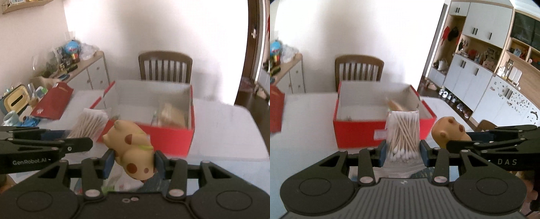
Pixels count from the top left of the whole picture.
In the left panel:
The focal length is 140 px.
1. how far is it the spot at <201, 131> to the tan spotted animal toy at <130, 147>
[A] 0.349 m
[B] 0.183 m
A
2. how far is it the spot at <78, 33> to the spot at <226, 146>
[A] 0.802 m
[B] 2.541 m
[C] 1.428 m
C
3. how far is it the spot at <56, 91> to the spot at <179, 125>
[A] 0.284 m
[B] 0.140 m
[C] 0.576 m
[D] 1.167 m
C
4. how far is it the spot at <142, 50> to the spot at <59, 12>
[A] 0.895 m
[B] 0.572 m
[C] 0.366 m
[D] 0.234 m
A
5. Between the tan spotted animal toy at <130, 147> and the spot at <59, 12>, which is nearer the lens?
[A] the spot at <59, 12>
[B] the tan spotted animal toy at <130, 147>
B
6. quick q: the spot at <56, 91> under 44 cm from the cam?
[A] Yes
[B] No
B
